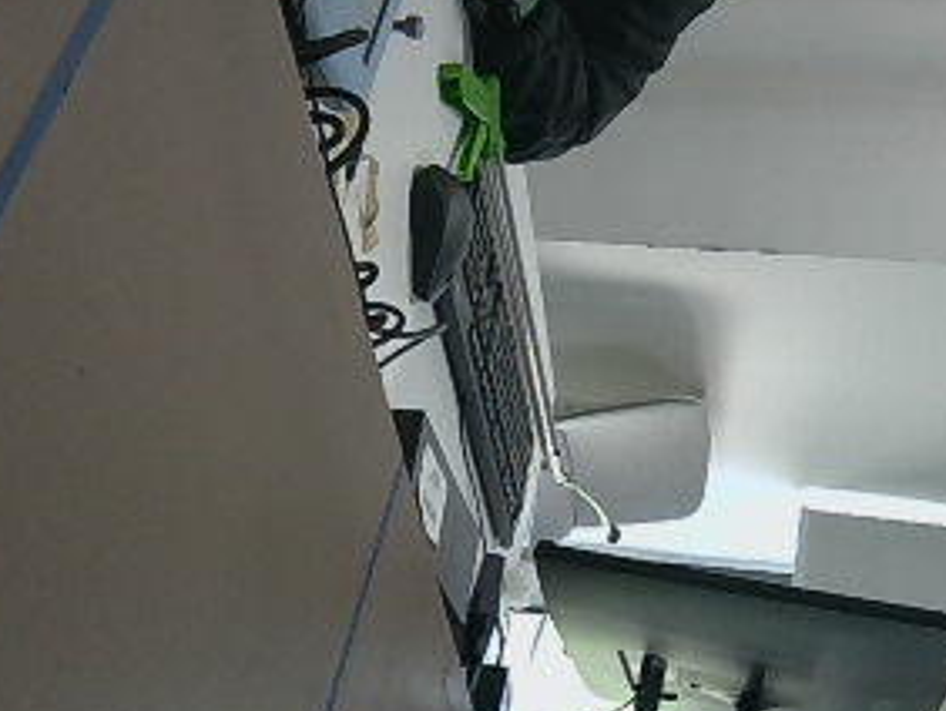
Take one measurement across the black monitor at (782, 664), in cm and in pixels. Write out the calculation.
Actual span ~ 31.4 cm
Opposite edges: (555, 622), (944, 695)
Span in the image = sqrt((944 - 555)**2 + (695 - 622)**2) = 396 px
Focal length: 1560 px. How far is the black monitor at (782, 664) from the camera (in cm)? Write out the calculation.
Distance = focal length * actual span / span in the image = 1560 * 31.4 / 396 = 123.7 cm
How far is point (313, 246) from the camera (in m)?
0.699
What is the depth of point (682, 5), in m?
1.433
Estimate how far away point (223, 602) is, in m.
0.634
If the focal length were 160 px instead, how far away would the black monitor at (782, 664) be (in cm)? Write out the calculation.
Distance = focal length * actual span / span in the image = 160 * 31.4 / 396 = 12.7 cm
